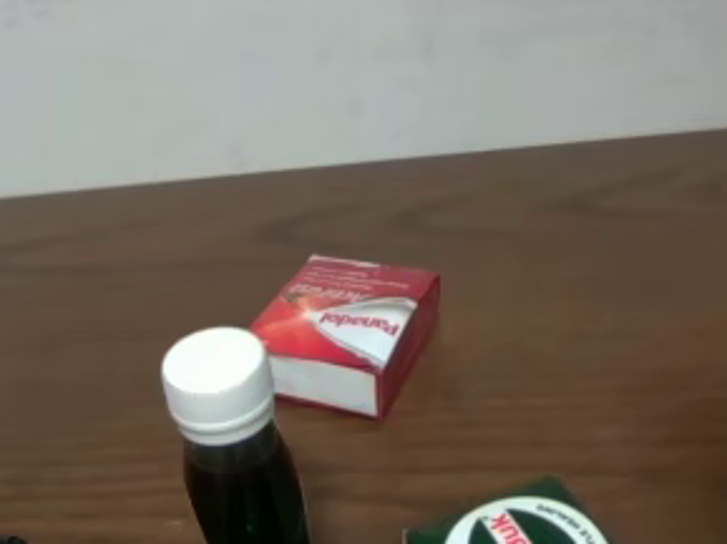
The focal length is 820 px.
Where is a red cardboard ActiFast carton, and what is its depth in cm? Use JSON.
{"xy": [345, 321], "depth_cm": 37.7}
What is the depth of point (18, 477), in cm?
35.3
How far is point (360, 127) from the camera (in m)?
0.598
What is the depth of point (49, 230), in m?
0.559
